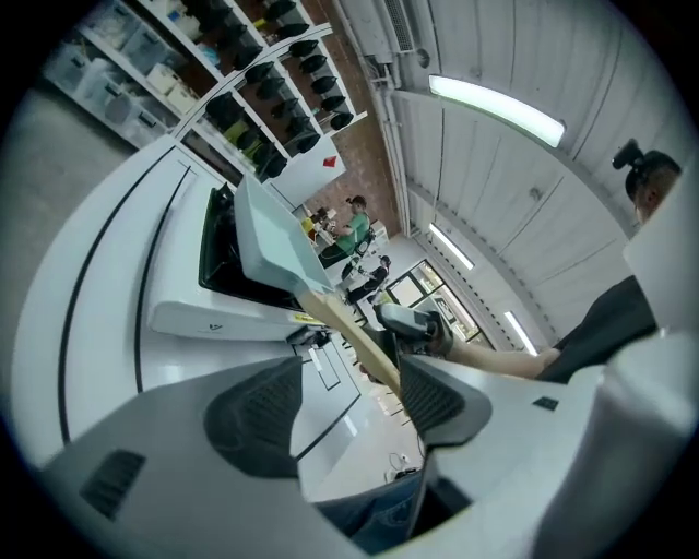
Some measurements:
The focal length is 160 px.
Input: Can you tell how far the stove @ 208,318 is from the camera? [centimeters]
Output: 11.5 cm
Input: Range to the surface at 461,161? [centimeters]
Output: 158.6 cm
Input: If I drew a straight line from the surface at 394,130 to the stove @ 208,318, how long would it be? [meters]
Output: 2.725 m
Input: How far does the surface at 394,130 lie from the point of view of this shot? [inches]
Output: 69.0 in
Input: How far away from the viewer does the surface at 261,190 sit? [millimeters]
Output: 232 mm
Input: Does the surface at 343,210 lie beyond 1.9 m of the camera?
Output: Yes
